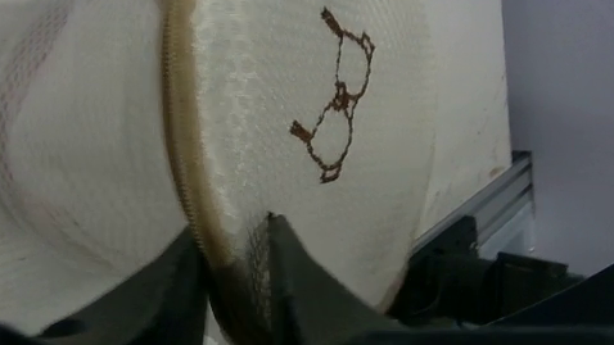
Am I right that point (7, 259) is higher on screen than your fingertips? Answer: No.
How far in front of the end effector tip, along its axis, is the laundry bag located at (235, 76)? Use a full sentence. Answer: Projected onto the approach axis, the distance from the fingertips to the laundry bag located at (235, 76) comes to 1.4 centimetres.
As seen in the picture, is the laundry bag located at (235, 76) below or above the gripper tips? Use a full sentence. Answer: In the picture, the laundry bag located at (235, 76) is above the gripper tips.
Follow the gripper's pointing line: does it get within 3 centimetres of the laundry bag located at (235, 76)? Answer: no
